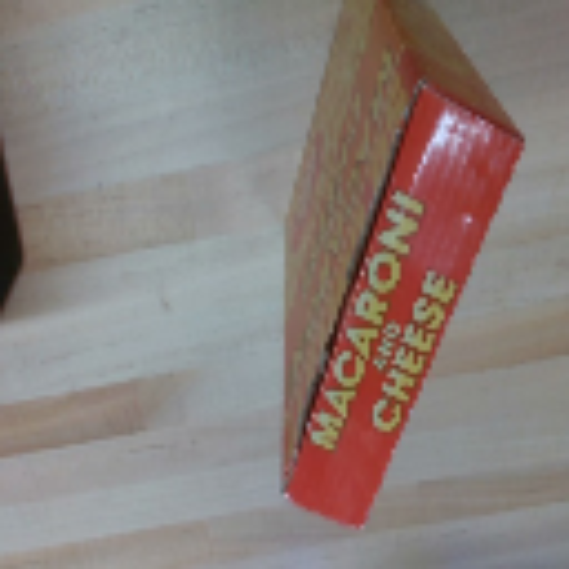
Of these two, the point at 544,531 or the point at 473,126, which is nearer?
the point at 473,126

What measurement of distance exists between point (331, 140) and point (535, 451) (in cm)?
27.4

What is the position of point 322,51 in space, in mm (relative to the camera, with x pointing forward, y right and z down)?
(299, 20, -94)

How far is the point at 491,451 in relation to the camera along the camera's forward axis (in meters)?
0.410

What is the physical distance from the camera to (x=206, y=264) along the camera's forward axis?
13.64 inches

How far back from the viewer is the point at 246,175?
325 millimetres

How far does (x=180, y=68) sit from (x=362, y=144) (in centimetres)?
15.0

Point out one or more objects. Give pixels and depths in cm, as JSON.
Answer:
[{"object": "carton", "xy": [388, 268], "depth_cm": 16.0}]

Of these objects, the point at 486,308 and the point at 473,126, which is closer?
the point at 473,126

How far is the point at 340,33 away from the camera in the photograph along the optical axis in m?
0.278

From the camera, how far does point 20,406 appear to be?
0.386 m

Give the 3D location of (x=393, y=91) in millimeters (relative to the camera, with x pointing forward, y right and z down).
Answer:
(164, 32, -43)

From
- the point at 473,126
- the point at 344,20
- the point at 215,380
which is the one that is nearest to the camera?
the point at 473,126

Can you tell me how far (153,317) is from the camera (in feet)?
1.181

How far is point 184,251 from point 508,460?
26.7 centimetres

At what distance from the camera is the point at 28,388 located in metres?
0.380

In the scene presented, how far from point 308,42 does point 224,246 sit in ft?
0.344

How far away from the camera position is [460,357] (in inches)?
14.88
